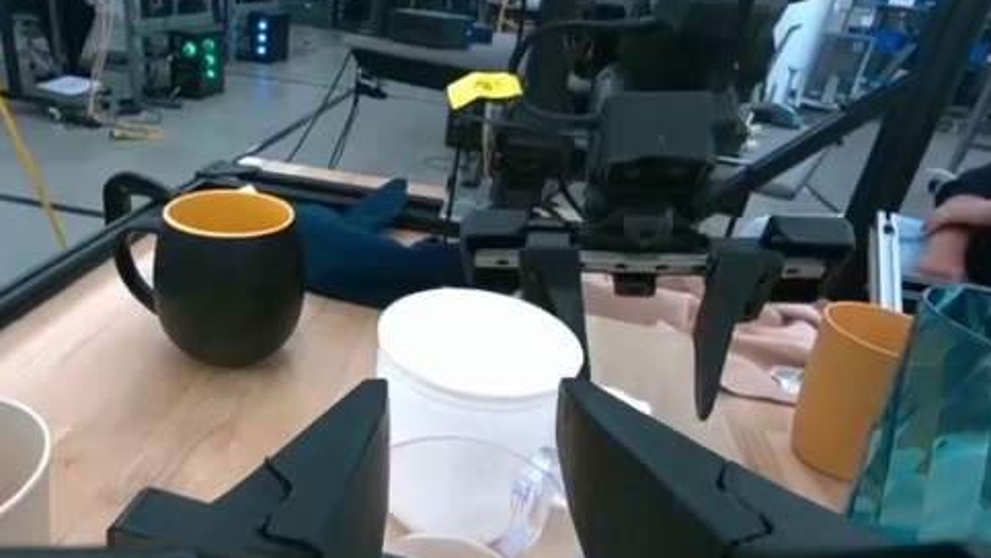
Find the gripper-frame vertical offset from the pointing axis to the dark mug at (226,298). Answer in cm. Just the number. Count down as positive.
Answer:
9.4
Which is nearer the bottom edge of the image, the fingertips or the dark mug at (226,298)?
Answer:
The fingertips.
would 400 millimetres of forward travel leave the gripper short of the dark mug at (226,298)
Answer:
No.
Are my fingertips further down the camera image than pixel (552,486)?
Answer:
No.
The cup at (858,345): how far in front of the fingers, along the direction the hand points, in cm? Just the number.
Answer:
27.7
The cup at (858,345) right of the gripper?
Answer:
Yes.
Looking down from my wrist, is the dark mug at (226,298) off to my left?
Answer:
Yes.
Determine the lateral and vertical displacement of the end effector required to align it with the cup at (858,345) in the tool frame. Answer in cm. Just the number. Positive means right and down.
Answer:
(26.3, 11.2)
